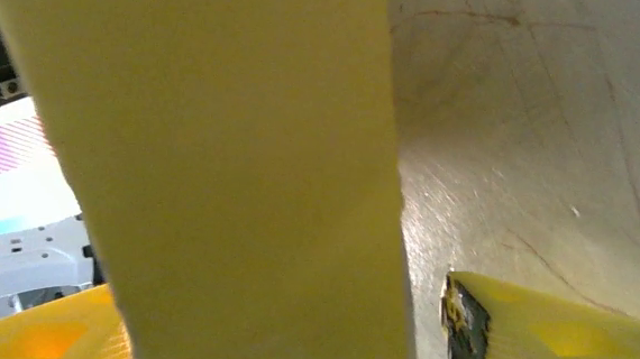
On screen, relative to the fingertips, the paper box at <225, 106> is higher.
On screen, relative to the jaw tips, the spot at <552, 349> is lower.
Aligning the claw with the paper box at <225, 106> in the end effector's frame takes 1.0 centimetres left and 5.2 centimetres up.
